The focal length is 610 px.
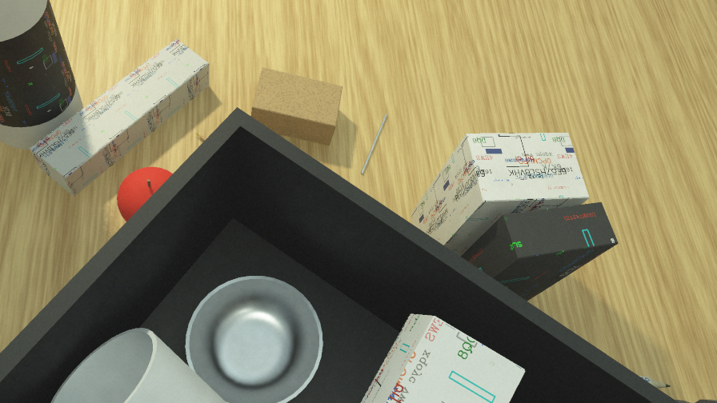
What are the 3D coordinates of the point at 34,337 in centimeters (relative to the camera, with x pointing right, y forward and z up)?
(-19.1, 36.1, -8.0)

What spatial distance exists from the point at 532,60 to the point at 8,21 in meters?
0.586

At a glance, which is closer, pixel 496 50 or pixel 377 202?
pixel 377 202

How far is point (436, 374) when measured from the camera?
35.1cm

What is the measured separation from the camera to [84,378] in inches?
16.81

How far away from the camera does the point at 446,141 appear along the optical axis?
0.698 metres

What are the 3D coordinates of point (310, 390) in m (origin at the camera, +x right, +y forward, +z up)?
(-0.043, 0.544, -0.168)

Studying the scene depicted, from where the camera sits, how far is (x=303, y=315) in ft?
1.808

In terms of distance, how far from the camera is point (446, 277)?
455 mm

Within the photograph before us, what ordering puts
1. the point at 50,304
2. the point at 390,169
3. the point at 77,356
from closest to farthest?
1. the point at 50,304
2. the point at 77,356
3. the point at 390,169

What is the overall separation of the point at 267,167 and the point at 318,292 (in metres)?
0.159

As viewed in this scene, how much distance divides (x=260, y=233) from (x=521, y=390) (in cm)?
27.7

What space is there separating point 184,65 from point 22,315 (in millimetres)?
277

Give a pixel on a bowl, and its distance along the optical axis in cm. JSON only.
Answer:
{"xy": [254, 341], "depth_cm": 54.9}

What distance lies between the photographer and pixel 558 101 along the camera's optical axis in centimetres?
76.1

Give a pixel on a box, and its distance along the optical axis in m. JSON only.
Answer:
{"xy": [542, 246], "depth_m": 0.473}

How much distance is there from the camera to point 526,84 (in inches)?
30.03

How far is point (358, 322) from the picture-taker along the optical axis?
58.1cm

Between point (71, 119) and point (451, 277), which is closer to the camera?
point (451, 277)
